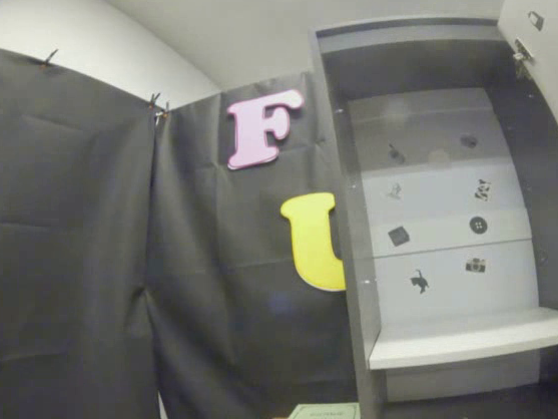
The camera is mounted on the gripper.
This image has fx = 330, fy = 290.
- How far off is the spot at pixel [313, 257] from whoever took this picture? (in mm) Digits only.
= 901
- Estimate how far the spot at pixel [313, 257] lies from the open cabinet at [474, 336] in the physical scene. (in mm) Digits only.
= 561
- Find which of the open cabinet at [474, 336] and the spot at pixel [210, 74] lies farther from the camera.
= spot at pixel [210, 74]
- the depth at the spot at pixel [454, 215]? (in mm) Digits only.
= 628
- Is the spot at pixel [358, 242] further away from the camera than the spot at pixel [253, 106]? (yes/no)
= No
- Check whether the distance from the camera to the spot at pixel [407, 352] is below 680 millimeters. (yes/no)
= Yes
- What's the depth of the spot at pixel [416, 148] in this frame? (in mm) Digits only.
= 709
